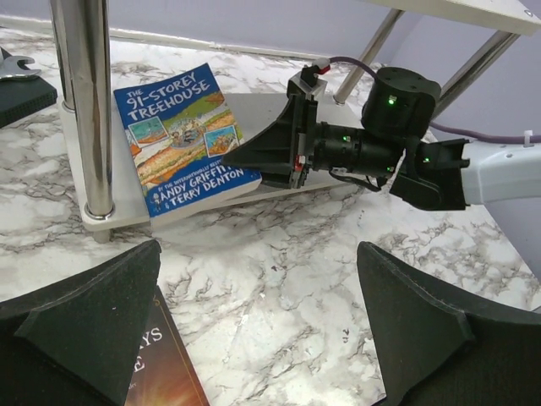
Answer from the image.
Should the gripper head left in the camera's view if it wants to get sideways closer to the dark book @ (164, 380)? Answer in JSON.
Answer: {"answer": "yes"}
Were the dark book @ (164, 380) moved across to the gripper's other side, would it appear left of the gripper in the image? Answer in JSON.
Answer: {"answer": "no"}
